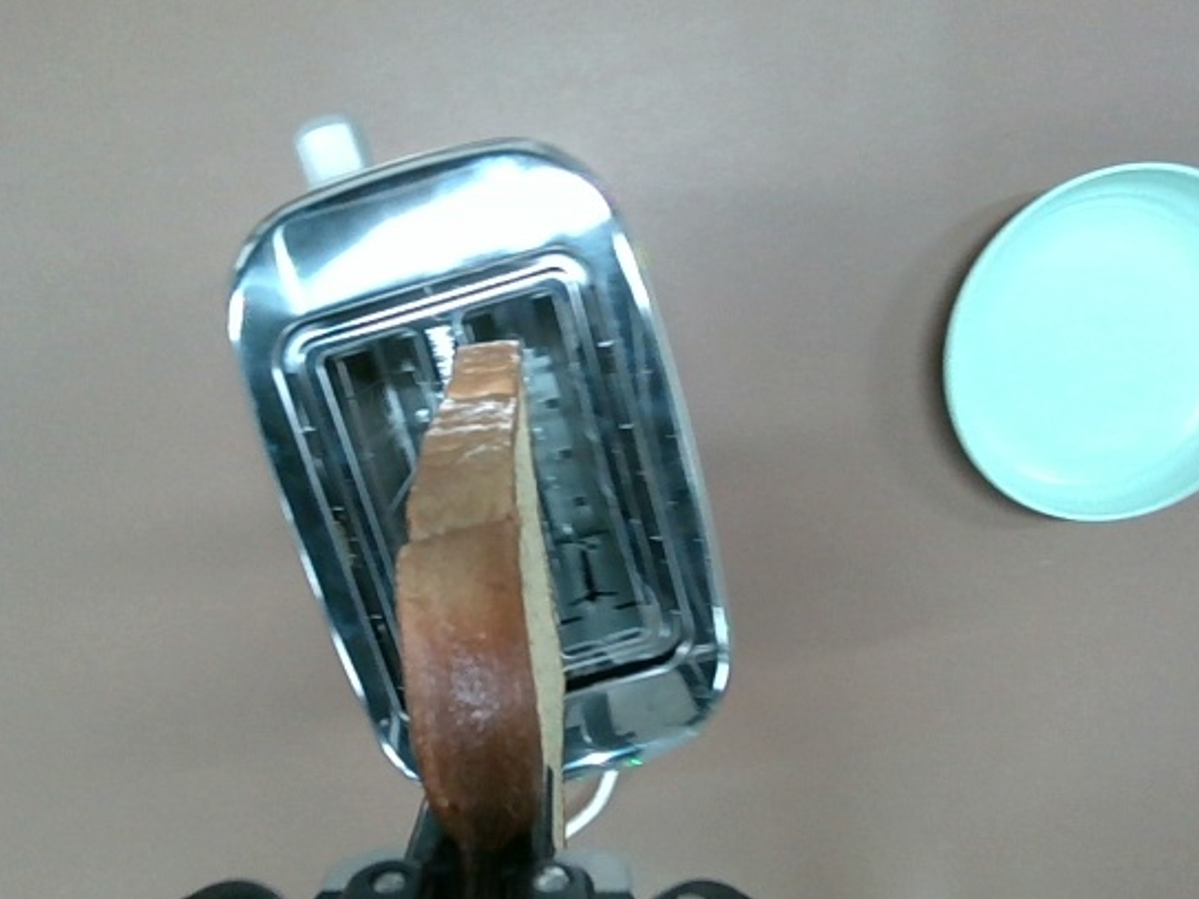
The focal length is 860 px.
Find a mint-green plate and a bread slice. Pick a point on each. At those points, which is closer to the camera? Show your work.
Mint-green plate: pixel (1094, 347), depth ~ 49.3 cm
Bread slice: pixel (484, 679), depth ~ 11.5 cm
Depths: 11.5 < 49.3
Answer: bread slice
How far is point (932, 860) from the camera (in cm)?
57.5
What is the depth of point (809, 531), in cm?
51.8
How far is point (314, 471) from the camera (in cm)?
31.4
